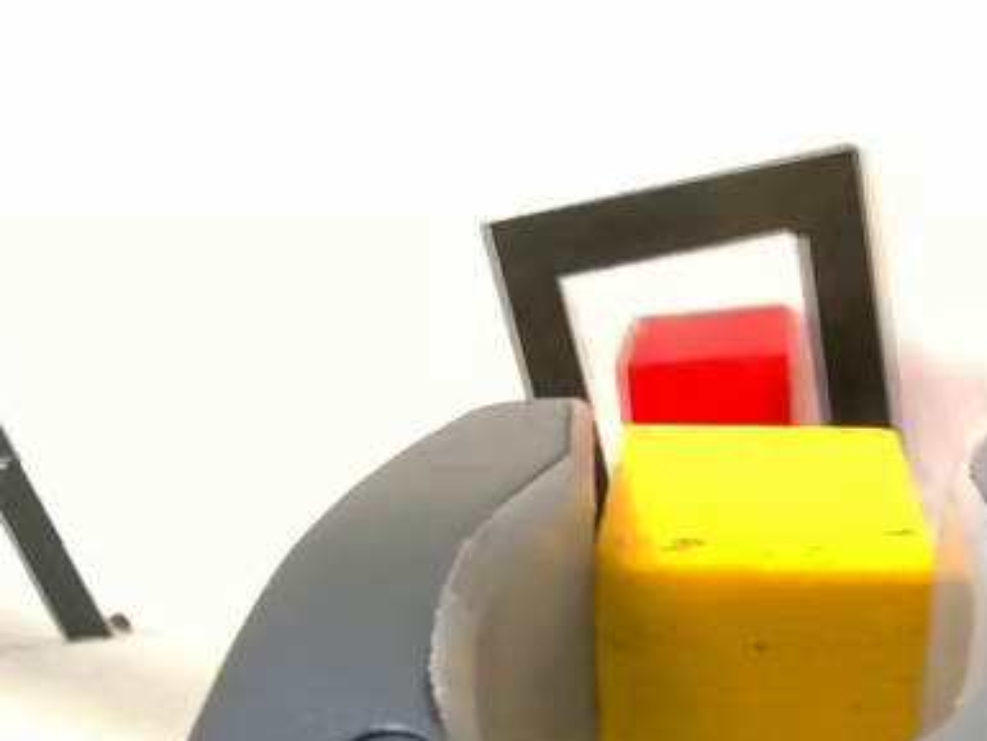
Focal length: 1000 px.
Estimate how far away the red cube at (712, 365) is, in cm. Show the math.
Actual span ≈ 4.2 cm
Edge pixels: (619, 365), (801, 365)
Span in the image = 801 - 619 = 182 px
Distance from the camera = focal length · actual span / span in the image = 1000 · 4.2 / 182 = 23.1 cm
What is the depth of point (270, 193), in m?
0.268
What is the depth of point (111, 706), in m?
0.365
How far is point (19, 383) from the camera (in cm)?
30.8
